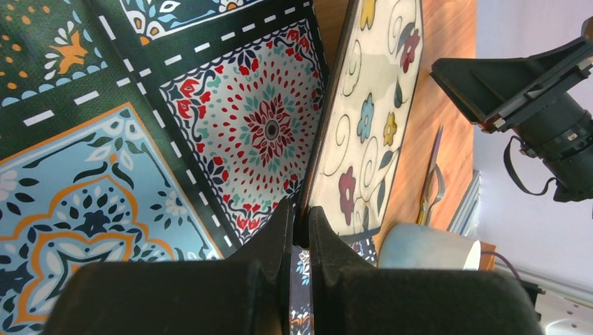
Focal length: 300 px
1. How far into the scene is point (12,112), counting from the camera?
0.100 meters from the camera.
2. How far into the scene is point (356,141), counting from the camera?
0.204 meters from the camera.
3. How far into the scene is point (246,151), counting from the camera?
0.178 meters from the camera.
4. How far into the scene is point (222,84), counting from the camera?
0.158 meters from the camera.
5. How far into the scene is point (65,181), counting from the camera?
0.115 meters from the camera.
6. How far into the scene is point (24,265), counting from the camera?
0.110 meters from the camera.
